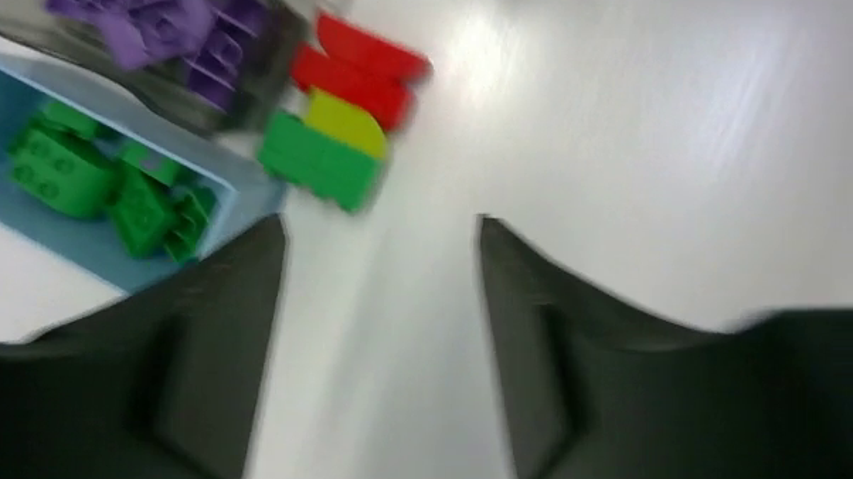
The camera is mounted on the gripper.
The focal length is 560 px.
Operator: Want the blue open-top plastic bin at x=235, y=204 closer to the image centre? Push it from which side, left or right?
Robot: Left
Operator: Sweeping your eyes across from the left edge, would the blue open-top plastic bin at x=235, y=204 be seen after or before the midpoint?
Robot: Before
